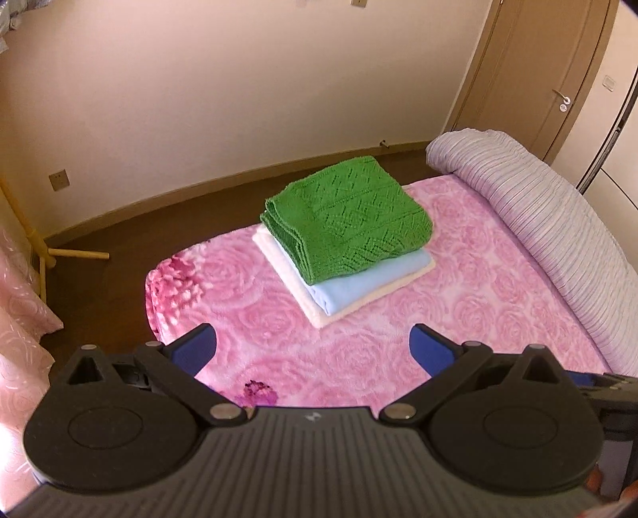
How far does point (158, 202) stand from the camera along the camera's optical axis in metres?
1.325

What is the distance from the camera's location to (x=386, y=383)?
0.477m

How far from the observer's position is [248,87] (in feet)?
3.841

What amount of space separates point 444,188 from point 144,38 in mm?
1227

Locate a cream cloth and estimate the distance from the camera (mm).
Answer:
[287, 274], 540 mm

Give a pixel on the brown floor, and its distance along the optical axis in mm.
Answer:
(132, 238), 1224 mm

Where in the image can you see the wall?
(239, 87)

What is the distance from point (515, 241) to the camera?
32.18 inches

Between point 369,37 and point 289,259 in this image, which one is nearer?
point 289,259

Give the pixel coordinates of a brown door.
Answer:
(550,67)

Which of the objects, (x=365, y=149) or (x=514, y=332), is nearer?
(x=514, y=332)

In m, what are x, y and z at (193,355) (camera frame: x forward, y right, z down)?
(0.108, -0.050, 0.041)

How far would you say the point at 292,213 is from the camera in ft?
1.580

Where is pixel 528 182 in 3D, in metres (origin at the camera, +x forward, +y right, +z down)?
(0.823, 0.753, -0.256)

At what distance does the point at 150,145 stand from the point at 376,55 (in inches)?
49.98

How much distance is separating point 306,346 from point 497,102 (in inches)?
91.91

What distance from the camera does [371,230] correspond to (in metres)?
0.501

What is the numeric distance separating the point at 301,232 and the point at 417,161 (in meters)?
1.952

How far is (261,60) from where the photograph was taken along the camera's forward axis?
109.1 cm

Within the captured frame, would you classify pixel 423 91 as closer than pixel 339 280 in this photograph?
No

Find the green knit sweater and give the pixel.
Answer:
(347, 222)

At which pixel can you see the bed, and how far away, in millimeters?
(471, 278), 671 millimeters

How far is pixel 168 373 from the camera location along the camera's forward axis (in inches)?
2.85
